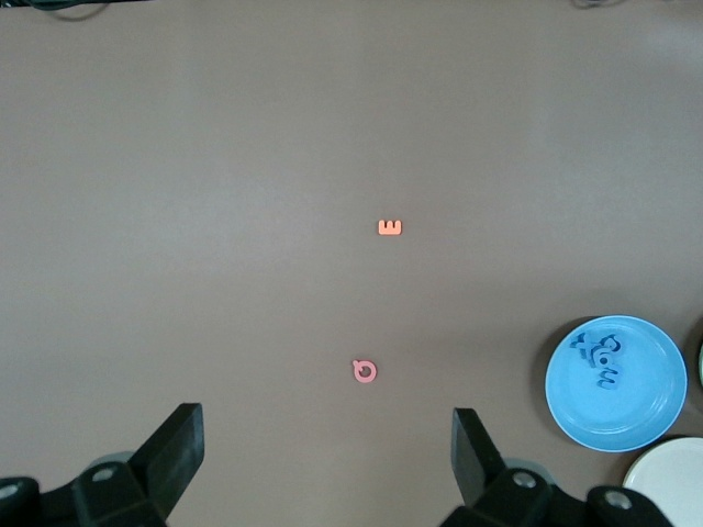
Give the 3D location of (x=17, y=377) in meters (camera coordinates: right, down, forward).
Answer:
(-0.520, 0.168, 0.650)

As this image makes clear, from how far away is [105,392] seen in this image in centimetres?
64.7

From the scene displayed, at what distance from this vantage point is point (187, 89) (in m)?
0.62

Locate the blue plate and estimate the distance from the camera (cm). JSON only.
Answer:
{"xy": [648, 424], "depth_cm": 60.7}

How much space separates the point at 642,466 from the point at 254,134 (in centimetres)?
74.0

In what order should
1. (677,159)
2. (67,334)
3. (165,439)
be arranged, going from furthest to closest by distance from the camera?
(67,334)
(677,159)
(165,439)

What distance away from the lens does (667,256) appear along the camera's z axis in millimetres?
612

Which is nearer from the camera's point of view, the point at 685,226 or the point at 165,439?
the point at 165,439

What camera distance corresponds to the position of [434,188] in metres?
0.62

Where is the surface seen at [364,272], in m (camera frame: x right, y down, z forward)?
(0.013, 0.007, 0.626)

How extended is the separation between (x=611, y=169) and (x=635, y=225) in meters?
0.09

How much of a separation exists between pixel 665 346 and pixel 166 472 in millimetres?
686

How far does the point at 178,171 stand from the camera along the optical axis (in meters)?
0.63

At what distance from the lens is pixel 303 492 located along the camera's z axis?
646mm

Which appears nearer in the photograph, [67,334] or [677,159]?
[677,159]

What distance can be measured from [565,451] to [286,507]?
1.410 ft

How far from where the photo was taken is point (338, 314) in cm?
63.0

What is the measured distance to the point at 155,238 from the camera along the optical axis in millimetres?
633
